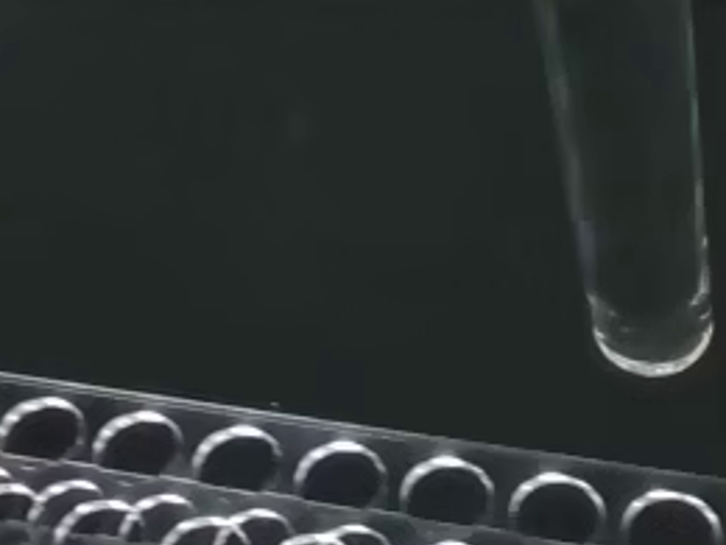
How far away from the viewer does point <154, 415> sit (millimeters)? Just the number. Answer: 390
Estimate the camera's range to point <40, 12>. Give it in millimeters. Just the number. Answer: 600
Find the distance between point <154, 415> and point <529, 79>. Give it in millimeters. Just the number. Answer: 221
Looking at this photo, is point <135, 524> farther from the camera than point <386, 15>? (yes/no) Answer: no
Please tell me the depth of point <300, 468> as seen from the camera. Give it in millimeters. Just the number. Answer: 386
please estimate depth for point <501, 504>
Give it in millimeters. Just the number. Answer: 385
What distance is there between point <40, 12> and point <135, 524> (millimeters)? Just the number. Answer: 264
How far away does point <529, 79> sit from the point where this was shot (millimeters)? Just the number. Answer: 561
